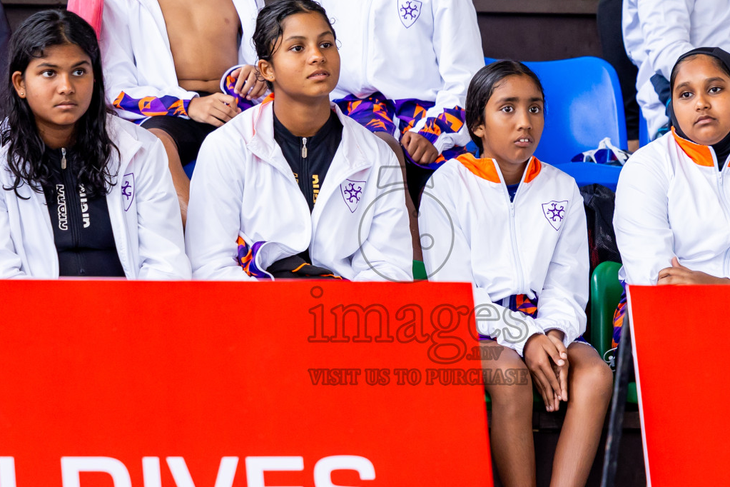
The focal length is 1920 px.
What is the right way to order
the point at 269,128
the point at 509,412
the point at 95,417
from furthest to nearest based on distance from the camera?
the point at 269,128 > the point at 509,412 > the point at 95,417

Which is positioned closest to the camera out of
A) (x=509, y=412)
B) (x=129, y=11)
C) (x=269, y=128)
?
(x=509, y=412)

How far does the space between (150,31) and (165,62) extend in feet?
0.40

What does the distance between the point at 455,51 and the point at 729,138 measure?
4.03 ft

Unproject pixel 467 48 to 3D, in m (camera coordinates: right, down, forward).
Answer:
(0.35, -0.66, 6.50)

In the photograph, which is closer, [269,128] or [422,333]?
[422,333]

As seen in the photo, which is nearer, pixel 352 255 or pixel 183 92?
pixel 352 255

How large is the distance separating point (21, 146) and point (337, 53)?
3.46 feet

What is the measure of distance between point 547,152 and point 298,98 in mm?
1905

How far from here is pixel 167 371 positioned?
10.4ft

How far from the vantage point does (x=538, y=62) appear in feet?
23.6

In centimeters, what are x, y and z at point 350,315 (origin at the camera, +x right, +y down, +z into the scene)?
(-2, 13, 334)

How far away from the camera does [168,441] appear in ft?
10.3

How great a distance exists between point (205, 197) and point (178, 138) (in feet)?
2.87

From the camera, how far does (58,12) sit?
491 cm

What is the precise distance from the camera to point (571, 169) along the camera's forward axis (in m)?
6.68

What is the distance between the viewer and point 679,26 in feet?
22.5

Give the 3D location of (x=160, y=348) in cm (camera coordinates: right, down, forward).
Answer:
(-34, 17, 320)

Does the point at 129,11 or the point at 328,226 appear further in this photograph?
the point at 129,11

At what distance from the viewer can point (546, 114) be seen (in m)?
7.01

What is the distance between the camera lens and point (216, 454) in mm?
3145

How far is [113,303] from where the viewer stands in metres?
3.21

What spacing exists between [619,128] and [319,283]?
3.68m
